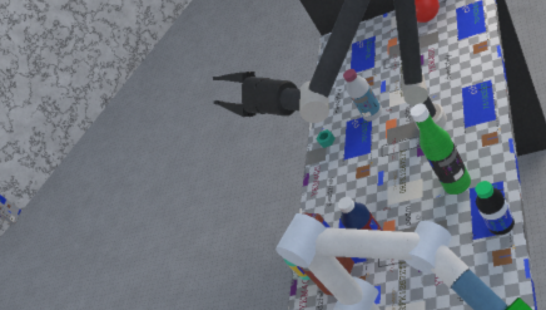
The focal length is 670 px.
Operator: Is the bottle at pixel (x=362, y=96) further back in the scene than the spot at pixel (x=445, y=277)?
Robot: yes
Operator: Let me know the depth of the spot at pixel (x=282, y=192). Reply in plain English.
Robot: The camera is 2.77 metres from the spot at pixel (x=282, y=192).
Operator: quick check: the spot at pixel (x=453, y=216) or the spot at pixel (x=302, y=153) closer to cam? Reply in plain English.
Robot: Going with the spot at pixel (x=453, y=216).
